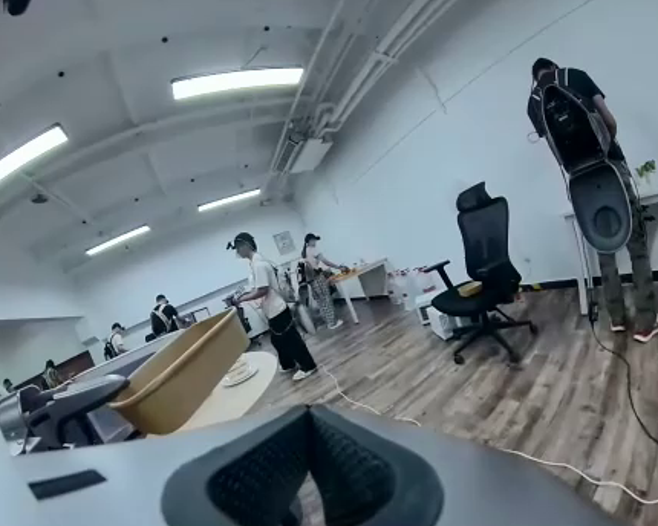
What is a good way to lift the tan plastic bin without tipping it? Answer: Hold opposite sides and keep it level.
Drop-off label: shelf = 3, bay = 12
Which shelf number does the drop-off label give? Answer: Shelf 3
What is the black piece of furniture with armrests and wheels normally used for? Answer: It is used for sitting, usually at a desk.
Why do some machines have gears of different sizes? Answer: Gears of different sizes let a machine trade turning speed for turning force.
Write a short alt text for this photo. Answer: Several people stand and work at tables in a bright room with white walls and a wood-look floor.
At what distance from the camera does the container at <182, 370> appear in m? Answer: 0.17 meters
